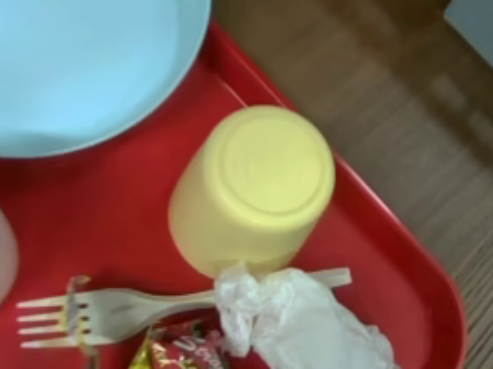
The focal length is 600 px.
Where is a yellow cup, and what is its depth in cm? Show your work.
Pixel: (251, 193)
Endpoints: (195, 157), (308, 232)
Size in pixels = sqrt((308 - 195)^2 + (232 - 157)^2) = 136 px
Physical size: about 5.7 cm
Depth = focal length * physical size / size in pixels = 600 * 5.7 / 136 = 25.1 cm
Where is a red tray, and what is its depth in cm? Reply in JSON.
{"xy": [81, 201], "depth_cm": 30.2}
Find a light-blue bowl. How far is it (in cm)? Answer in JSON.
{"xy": [8, 4], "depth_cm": 30.8}
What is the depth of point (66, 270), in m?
0.293
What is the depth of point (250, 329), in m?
0.275
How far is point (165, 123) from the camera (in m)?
0.324
